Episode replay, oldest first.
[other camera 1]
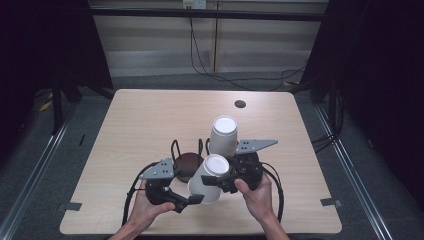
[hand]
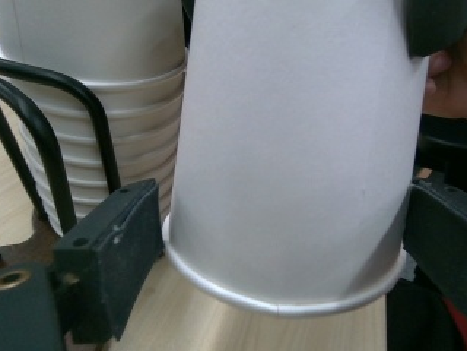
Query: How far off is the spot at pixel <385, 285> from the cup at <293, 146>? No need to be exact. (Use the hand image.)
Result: 53 mm
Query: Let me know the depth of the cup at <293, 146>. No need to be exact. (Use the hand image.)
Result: 67 mm
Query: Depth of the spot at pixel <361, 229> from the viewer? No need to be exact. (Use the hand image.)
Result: 82 mm
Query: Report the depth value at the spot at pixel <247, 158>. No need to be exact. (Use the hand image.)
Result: 77 mm
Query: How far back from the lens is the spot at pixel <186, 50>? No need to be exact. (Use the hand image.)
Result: 174 mm
